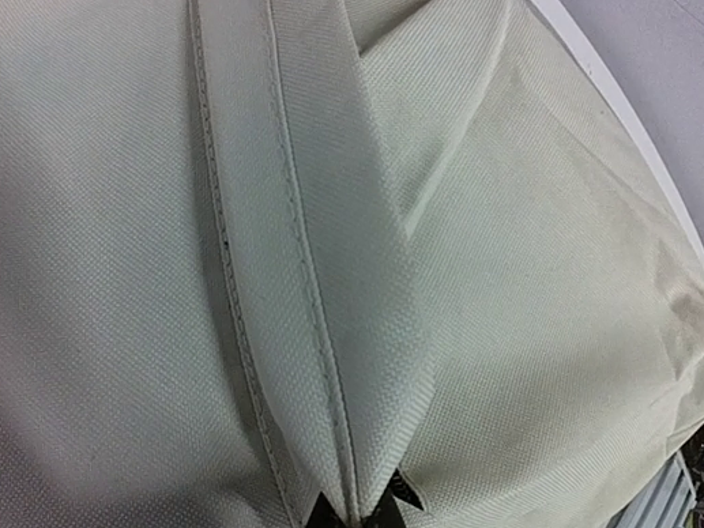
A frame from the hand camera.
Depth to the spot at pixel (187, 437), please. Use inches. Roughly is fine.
4 inches
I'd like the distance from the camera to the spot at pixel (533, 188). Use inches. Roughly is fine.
5 inches
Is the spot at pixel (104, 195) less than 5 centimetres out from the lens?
no
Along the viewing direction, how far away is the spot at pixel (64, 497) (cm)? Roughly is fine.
8 centimetres
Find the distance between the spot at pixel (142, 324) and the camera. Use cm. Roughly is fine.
10 centimetres
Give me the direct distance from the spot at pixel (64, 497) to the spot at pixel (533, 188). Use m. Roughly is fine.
0.15 metres
